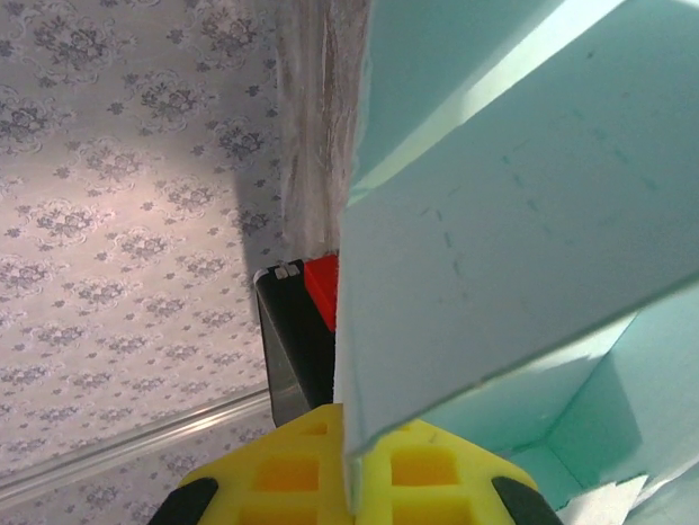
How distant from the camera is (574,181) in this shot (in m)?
0.065

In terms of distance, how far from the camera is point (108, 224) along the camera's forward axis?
0.486 meters

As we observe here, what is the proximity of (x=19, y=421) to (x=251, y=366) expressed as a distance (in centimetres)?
35.1

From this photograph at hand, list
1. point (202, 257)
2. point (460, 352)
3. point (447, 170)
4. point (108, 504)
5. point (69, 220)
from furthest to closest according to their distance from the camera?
point (108, 504), point (202, 257), point (69, 220), point (447, 170), point (460, 352)

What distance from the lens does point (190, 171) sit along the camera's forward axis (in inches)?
19.04

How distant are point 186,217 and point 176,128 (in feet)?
0.380

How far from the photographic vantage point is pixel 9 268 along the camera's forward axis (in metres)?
0.471

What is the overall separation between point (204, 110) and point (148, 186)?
0.345ft

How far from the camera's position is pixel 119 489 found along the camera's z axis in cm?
74.5

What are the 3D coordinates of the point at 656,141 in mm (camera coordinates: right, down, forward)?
(43, -17, 60)

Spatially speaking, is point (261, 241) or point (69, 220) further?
point (261, 241)

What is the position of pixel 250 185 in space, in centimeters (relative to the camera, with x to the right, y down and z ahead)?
(-11.9, -9.3, 52.9)

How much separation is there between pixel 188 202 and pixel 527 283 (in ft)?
1.644

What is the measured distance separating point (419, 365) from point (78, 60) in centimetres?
42.9

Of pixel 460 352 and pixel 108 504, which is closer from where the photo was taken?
pixel 460 352

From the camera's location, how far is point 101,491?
2.428 feet

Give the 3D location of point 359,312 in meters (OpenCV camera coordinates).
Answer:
(0.002, 0.009, 0.078)

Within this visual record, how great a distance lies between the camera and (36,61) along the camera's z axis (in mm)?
357

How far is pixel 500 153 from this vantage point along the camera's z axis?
7.8cm

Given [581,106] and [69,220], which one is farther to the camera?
[69,220]

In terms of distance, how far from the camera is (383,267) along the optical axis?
3.19 inches

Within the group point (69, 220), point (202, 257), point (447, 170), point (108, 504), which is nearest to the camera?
point (447, 170)

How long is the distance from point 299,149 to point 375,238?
0.337m
